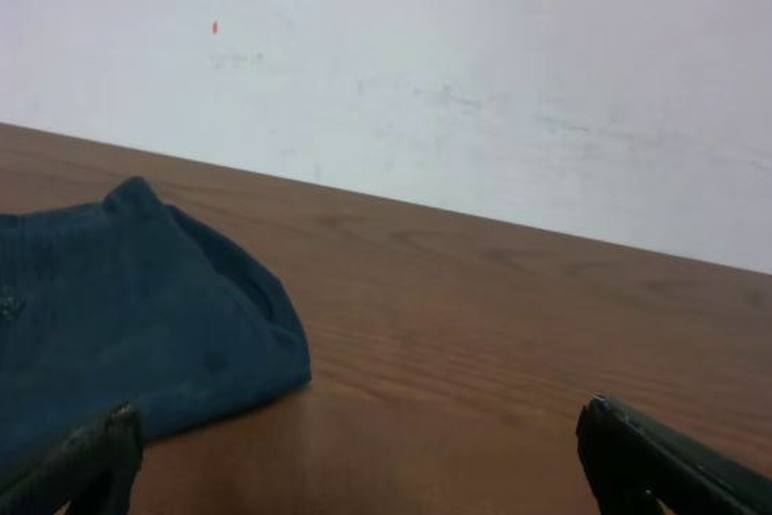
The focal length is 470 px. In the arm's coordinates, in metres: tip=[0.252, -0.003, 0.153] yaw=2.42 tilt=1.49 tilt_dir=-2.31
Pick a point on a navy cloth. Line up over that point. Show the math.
Navy cloth: at (90, 306)
Where the gripper would land: below the picture
Offset right in the picture: about -0.157 m
Offset up in the picture: about 0.187 m
Picture right, in the arm's axes = (cos(yaw), sin(yaw)) = (cos(2.42), sin(2.42)) = (-0.751, 0.661)
Picture up, in the arm's axes = (-sin(yaw), cos(yaw)) = (-0.661, -0.751)
Move = offset right * picture right + offset up * picture up = -0.157 * (-0.751, 0.661) + 0.187 * (-0.661, -0.751) = (-0.006, -0.244) m
Target = tip + move = (0.252, -0.003) + (-0.006, -0.244) = (0.246, -0.247) m
Distance to move = sqrt((-0.006)^2 + (-0.244)^2) = 0.244 m
Already lined up (within 0.02 m)? 0.244 >= 0.02, so no
